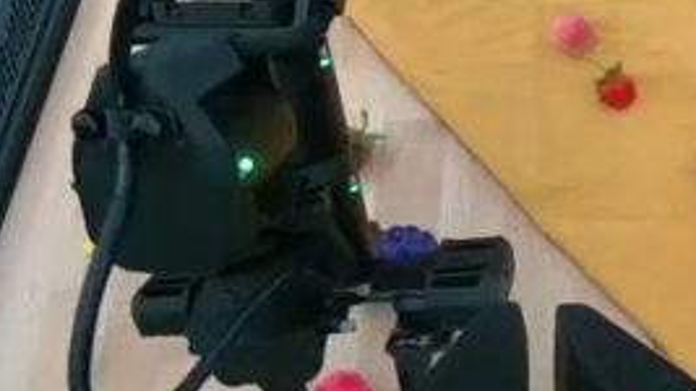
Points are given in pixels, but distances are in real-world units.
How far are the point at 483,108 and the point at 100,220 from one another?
360mm

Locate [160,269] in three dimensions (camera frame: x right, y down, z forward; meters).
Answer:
(-0.066, 0.027, 0.314)

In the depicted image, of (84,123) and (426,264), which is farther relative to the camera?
(426,264)

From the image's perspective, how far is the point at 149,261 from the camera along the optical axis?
1.027 feet

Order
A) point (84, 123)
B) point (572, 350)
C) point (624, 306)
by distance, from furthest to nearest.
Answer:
point (624, 306) → point (84, 123) → point (572, 350)

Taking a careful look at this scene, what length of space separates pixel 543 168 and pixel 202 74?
0.326 metres

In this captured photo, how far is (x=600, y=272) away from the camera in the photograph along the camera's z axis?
1.708 feet

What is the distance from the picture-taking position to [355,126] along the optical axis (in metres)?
0.639

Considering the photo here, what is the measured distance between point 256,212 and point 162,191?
0.144 feet

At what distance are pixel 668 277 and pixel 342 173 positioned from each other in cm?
25.0

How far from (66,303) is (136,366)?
0.082 m

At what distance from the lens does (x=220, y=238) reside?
305 millimetres

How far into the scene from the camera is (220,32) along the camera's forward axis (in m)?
0.317

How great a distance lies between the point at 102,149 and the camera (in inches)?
11.74

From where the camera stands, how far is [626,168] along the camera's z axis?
0.551m

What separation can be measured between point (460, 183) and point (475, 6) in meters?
0.157

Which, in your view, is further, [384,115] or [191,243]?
[384,115]

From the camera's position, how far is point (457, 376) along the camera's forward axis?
82 millimetres

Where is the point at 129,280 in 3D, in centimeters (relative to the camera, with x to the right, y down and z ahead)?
(-15.5, 6.1, 63.5)

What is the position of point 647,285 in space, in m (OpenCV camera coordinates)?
(0.188, 0.056, 0.507)

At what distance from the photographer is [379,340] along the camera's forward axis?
552 millimetres

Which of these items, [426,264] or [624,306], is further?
[624,306]

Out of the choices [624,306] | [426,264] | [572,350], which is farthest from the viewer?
[624,306]
